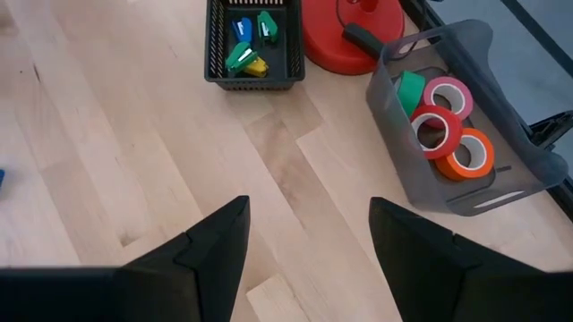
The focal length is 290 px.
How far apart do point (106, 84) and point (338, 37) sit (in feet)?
1.000

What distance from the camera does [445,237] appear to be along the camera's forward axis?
0.073 metres

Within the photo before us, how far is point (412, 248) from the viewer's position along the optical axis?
0.077 metres

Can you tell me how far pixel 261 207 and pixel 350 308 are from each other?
0.151m

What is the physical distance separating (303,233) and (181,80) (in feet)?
0.824

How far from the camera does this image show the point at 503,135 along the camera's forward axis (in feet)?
1.186

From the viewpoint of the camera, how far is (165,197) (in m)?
0.344

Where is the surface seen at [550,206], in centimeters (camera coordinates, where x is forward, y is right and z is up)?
(36.2, 33.2, -5.9)

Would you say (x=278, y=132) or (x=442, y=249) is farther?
(x=278, y=132)

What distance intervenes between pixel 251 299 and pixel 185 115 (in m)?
0.234

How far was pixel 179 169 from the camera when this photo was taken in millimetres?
353

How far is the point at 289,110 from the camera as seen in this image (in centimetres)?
37.7

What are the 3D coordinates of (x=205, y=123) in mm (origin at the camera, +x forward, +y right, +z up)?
(368, -101, 45)

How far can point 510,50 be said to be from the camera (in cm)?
41.0

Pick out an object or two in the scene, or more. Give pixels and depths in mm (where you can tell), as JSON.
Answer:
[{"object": "grey bin", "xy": [501, 143], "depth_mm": 364}, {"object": "black mesh basket", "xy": [214, 45]}]

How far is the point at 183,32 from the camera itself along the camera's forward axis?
1.298ft

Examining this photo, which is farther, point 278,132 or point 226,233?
point 278,132
